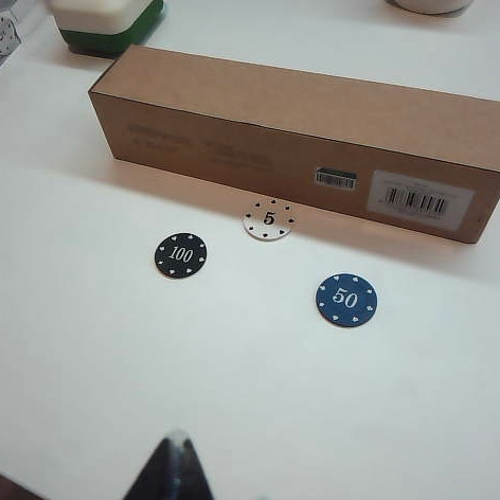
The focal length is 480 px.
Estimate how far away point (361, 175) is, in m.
0.318
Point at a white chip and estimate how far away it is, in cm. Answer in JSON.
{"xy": [270, 220], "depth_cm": 35.6}
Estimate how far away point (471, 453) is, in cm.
25.5
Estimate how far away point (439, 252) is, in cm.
32.6
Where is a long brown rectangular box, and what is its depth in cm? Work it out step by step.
Pixel: (300, 134)
Edge pixels: (289, 200), (310, 72)
Size in the image = √((310 − 289)² + (200 − 72)²) = 130 px
True size ≈ 9.2 cm
Depth = focal length × true size / size in the image = 480 × 9.2 / 130 = 34.0 cm
